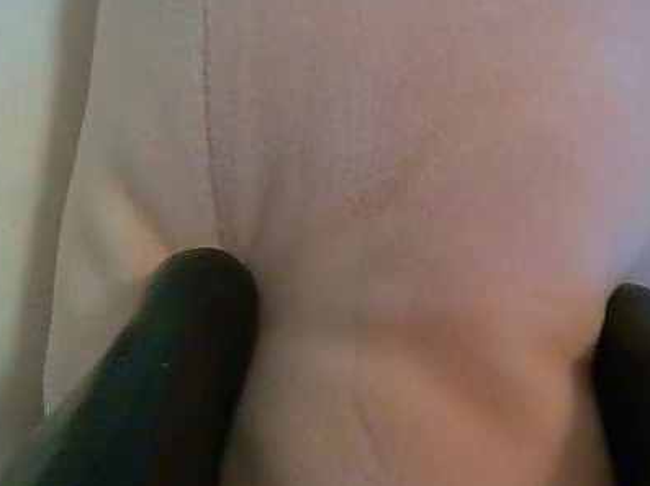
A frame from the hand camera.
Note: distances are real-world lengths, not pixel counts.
Q1. Estimate the distance that separates the spot at (395, 311) and the spot at (334, 388).
A1. Roughly 12 millimeters.

Q2. Estimate depth: the spot at (437, 470).
A2. Maybe 73 millimeters.

Q3. What is the true 3D distance from the pink fabric at (408, 180) to the spot at (501, 198)?
A3. That's roughly 12 millimeters.

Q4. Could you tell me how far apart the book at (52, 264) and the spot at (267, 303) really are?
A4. I'd need a view that shows the book, and this one doesn't.

